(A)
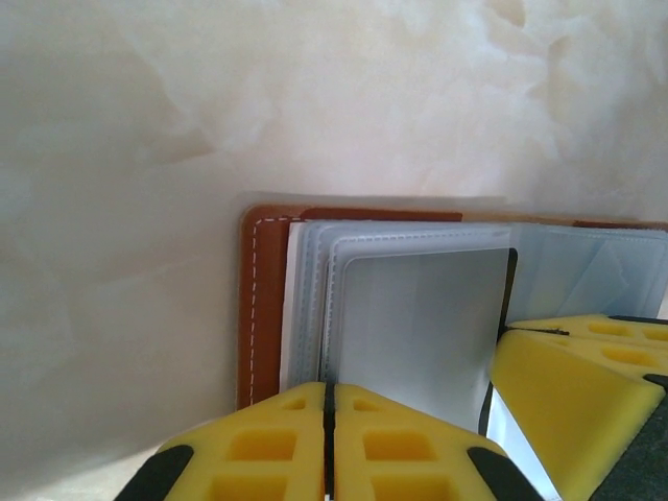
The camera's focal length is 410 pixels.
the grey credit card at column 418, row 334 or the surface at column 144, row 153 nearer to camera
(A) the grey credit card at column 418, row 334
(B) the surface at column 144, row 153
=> (B)
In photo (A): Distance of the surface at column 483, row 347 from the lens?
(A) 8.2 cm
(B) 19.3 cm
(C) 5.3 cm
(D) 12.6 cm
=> (D)
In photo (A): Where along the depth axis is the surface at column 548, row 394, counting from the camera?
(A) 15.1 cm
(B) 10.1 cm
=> (B)
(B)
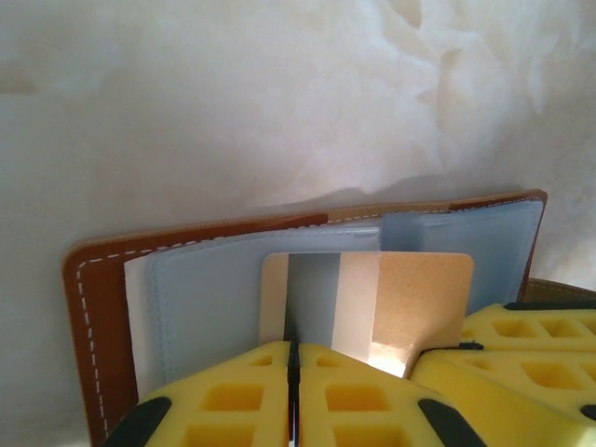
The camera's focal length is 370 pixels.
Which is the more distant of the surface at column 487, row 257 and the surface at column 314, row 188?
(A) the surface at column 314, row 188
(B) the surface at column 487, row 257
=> (B)
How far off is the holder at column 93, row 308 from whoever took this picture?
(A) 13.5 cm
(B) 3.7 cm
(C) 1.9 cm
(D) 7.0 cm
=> (D)
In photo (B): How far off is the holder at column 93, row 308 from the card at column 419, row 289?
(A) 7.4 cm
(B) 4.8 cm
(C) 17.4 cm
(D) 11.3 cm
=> (A)
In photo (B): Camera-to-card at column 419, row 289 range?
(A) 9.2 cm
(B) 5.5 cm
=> (A)
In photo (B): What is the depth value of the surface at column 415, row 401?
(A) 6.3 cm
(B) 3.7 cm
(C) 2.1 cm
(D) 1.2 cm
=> (A)
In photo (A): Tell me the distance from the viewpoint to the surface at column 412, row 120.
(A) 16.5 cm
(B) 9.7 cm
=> (B)
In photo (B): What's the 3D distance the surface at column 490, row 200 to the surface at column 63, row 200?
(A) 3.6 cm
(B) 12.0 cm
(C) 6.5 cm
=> (B)
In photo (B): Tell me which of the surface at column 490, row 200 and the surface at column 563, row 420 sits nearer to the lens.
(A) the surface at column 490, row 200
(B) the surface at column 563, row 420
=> (B)
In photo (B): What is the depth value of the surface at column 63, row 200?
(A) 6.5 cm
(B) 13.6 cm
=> (A)
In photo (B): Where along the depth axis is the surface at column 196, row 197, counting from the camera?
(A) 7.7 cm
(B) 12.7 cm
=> (A)
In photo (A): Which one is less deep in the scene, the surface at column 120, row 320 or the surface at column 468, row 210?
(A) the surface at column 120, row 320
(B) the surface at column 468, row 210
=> (A)
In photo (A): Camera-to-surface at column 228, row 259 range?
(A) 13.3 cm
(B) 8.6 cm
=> (B)
